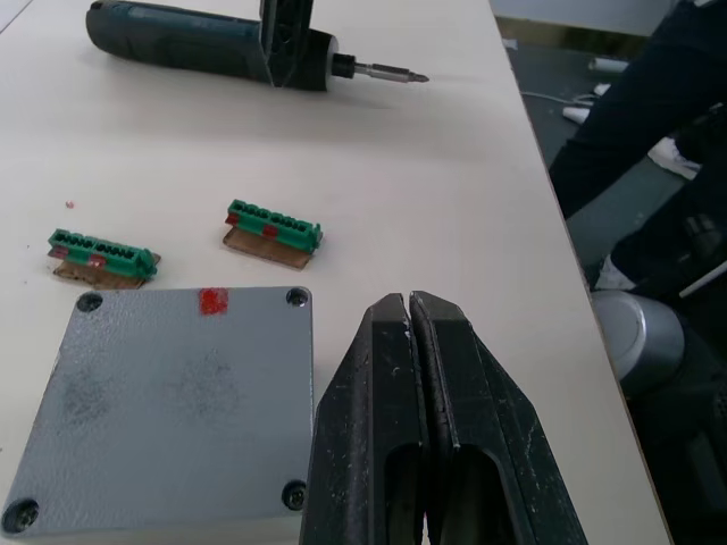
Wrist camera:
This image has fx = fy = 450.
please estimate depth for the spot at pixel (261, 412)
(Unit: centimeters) About 11.9 cm from the camera.
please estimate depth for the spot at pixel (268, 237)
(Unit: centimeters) About 21.7 cm from the camera.
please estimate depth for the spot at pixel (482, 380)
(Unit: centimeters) About 6.6 cm from the camera.
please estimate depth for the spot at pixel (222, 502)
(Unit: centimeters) About 10.5 cm from the camera.
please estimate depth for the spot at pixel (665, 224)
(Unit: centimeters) About 92.9 cm from the camera.
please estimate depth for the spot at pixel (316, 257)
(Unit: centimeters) About 21.8 cm from the camera.
